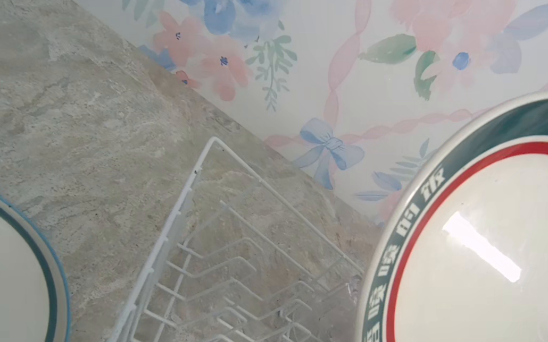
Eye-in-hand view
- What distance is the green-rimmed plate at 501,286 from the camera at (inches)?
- 7.1 in.
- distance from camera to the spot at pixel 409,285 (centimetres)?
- 16.4 cm.
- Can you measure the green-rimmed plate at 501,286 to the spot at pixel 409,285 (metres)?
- 0.064 m.
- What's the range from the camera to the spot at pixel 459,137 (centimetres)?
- 14.1 cm.
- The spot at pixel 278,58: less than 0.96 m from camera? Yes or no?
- Yes.
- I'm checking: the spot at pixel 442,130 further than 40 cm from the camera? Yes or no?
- Yes.
